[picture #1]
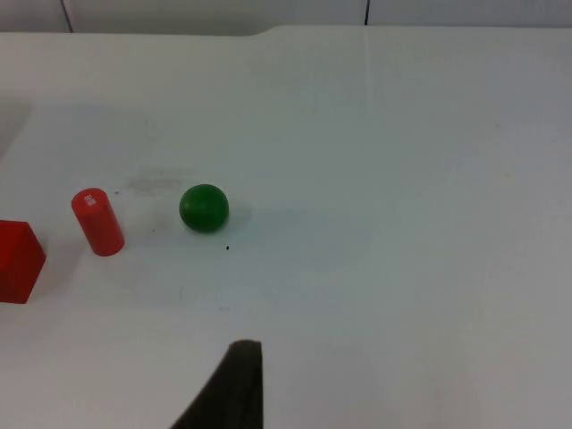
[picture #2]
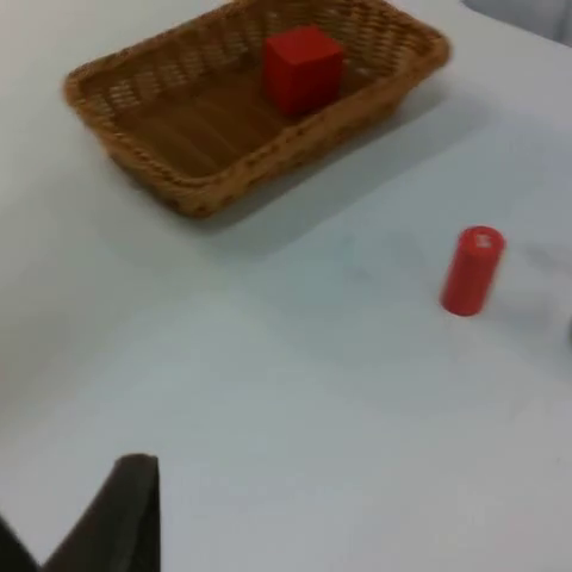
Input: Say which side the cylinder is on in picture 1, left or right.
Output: left
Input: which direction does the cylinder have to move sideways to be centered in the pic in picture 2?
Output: left
